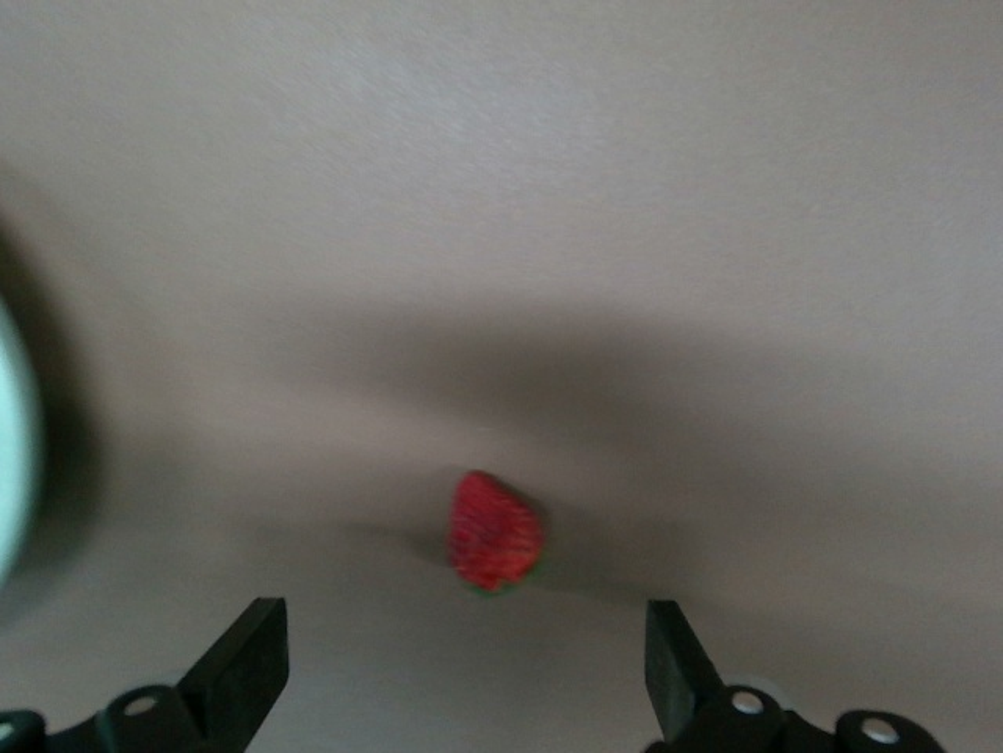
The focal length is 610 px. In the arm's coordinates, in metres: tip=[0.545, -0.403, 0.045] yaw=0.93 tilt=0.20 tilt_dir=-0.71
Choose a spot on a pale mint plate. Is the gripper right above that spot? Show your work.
Pale mint plate: pixel (19, 399)
Where the gripper would land: (476, 536)
Error right in the picture ≈ -0.131 m
Error up in the picture ≈ 0.055 m
Picture right, in the arm's axes = (cos(yaw), sin(yaw)) = (cos(0.93), sin(0.93)) = (0.598, 0.802)
Picture up, in the arm's axes = (-sin(yaw), cos(yaw)) = (-0.802, 0.598)
Move = error right · picture right + error up · picture up = -0.131 · (0.598, 0.802) + 0.055 · (-0.802, 0.598) = (-0.122, -0.072) m
New position = tip + move = (0.545, -0.403) + (-0.122, -0.072) = (0.423, -0.475) m
Length of the move = √((-0.122)² + (-0.072)²) = 0.142 m
Lined up (within 0.02 m)? 0.142 ≥ 0.02, so no
